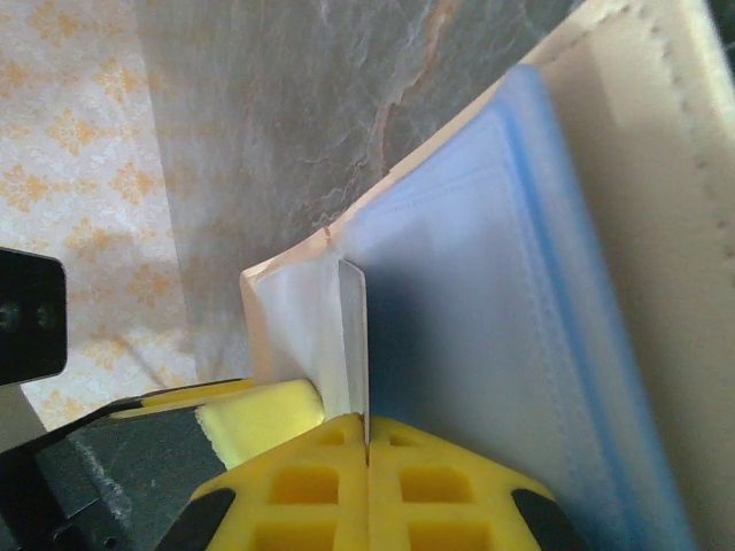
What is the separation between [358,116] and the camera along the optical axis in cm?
11.1

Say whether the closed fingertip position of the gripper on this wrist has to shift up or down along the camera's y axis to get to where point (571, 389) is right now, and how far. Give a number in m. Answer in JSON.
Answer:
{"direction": "up", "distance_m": 0.018}

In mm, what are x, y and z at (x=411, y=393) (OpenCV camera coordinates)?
(9, 27, 100)

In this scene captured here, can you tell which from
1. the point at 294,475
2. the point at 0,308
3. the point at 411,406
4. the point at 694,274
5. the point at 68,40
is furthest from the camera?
the point at 68,40

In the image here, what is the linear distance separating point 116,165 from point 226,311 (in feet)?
1.38

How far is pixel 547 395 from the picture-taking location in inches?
2.69

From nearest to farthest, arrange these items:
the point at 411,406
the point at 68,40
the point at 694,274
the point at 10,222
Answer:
the point at 694,274
the point at 411,406
the point at 10,222
the point at 68,40

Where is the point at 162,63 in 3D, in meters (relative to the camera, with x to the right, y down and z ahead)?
(-0.191, -0.190, 0.406)

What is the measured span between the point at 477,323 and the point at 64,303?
0.16m

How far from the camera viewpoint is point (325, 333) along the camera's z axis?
0.456ft

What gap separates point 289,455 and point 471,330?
3.8 centimetres

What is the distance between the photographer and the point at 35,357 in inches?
5.83

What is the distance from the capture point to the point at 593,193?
6.1 centimetres

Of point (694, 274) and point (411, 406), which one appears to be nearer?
point (694, 274)

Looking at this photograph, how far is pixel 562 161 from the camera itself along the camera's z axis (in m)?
0.06

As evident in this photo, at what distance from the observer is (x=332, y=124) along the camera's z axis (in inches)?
4.89

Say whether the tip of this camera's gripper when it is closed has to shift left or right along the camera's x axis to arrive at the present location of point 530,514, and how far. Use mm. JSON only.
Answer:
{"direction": "right", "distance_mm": 20}

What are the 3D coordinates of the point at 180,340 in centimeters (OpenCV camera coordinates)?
(-26.8, 9.6, 62.6)

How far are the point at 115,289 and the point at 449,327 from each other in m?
0.62

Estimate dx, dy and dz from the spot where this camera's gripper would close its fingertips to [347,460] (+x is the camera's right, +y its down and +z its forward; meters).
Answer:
(-0.004, -0.004, -0.021)

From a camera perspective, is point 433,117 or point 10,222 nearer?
point 433,117

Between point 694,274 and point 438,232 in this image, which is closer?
point 694,274

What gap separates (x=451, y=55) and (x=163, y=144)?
0.49m

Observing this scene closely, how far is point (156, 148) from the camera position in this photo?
0.63m

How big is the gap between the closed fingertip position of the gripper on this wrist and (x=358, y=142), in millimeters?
70

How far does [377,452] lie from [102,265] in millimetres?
625

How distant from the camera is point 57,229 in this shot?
0.57m
